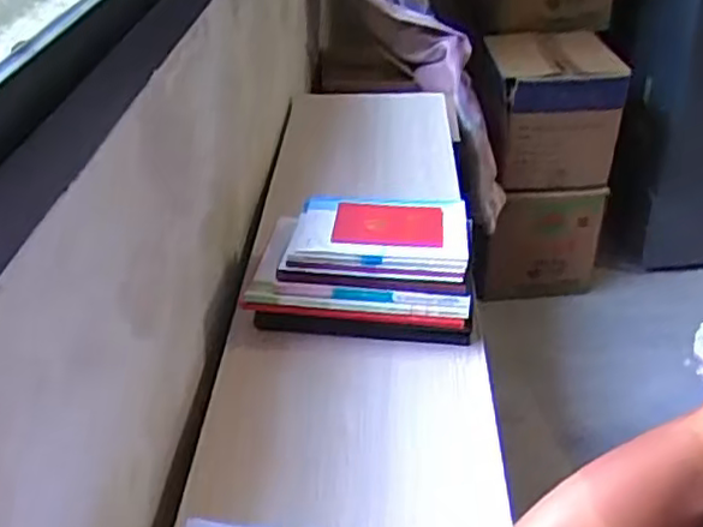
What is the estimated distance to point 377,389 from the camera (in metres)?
0.855

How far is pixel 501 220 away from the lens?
1.970 metres

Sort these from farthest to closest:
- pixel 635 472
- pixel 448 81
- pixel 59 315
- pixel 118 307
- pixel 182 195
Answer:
1. pixel 448 81
2. pixel 182 195
3. pixel 118 307
4. pixel 59 315
5. pixel 635 472

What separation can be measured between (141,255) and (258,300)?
0.210 meters

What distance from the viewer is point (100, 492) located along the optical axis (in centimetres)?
60.9

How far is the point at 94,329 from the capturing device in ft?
1.939

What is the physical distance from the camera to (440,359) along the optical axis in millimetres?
865

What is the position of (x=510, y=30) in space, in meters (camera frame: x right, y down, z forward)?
(0.364, -0.535, 1.773)

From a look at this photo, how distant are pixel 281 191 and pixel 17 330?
101.0 cm

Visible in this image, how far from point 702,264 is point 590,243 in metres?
0.355

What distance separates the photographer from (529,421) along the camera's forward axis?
6.028 feet

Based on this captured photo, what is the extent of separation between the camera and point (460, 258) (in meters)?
0.858

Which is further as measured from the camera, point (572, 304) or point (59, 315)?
point (572, 304)

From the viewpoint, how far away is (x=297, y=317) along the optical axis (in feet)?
2.932

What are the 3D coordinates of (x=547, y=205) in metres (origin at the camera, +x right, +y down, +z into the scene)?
(0.513, -0.151, 2.015)

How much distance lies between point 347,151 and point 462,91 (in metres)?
0.305

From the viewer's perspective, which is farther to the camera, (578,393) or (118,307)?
(578,393)

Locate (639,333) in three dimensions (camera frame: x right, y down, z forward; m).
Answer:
(0.759, 0.183, 2.018)

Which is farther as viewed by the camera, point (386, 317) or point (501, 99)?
point (501, 99)

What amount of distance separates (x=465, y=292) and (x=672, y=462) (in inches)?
18.02

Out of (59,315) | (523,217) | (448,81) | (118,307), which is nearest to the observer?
(59,315)

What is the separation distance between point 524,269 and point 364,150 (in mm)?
701

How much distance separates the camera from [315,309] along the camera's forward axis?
2.911ft
